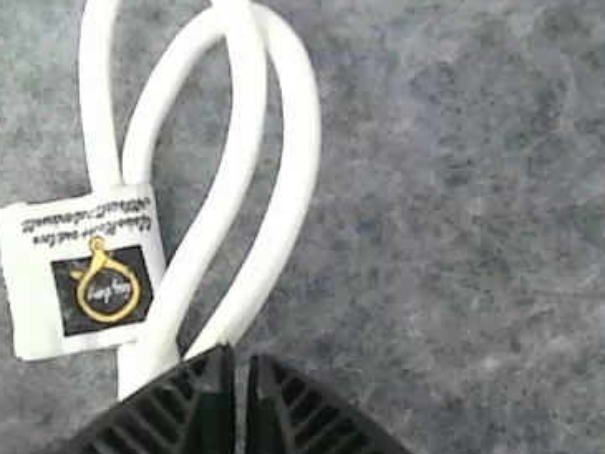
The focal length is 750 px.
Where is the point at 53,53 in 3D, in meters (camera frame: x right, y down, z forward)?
(-0.049, -0.034, 0.148)

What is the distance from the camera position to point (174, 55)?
0.14 m

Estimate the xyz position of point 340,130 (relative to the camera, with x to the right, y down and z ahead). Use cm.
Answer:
(0.7, -1.8, 14.0)

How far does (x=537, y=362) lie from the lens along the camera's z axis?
13.0 centimetres

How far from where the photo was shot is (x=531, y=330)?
0.13 metres

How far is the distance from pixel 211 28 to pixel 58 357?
0.07m

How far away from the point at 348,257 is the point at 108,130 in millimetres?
52

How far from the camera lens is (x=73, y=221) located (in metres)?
0.14

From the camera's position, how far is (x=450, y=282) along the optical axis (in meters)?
0.13

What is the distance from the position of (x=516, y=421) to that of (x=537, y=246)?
1.22 inches

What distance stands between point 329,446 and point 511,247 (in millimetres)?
52

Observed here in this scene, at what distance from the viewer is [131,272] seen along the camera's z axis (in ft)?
0.44

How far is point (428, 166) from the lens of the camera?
13.7cm

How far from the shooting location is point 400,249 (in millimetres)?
135

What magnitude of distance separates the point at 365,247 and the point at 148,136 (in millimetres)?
46

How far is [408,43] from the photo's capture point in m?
0.14

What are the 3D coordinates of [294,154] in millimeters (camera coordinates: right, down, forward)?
(-1, -13, 131)
